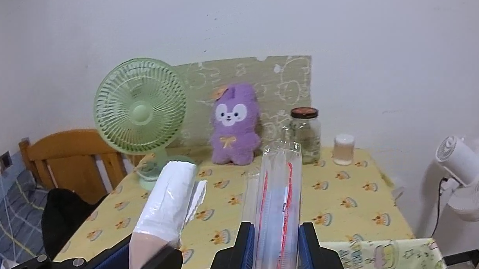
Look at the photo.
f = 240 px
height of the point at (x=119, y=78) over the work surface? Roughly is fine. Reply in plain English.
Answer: The point at (x=119, y=78) is 29 centimeters above the work surface.
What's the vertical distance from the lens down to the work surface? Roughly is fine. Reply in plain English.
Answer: The lens's height over the work surface is 30 centimeters.
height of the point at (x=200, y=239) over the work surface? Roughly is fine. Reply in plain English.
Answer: Measured up from the work surface, the point at (x=200, y=239) is at 0 centimeters.
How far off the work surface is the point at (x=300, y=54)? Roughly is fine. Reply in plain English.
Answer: Measured up from the work surface, the point at (x=300, y=54) is at 28 centimeters.
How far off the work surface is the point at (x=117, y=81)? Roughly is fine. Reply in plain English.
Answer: Measured up from the work surface, the point at (x=117, y=81) is at 28 centimeters.
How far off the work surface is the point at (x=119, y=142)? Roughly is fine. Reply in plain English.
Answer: Measured up from the work surface, the point at (x=119, y=142) is at 15 centimeters.
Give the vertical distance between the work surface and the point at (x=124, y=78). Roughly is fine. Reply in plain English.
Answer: Relative to the work surface, the height of the point at (x=124, y=78) is 28 centimeters.
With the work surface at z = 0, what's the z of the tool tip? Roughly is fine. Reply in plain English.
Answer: The tool tip's height over the work surface is 20 centimeters.
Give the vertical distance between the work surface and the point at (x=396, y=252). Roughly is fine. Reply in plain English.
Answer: Relative to the work surface, the height of the point at (x=396, y=252) is 9 centimeters.
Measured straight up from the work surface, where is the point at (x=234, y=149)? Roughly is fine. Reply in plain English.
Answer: Measured up from the work surface, the point at (x=234, y=149) is at 5 centimeters.
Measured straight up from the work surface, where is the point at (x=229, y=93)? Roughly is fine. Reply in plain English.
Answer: Relative to the work surface, the height of the point at (x=229, y=93) is 18 centimeters.
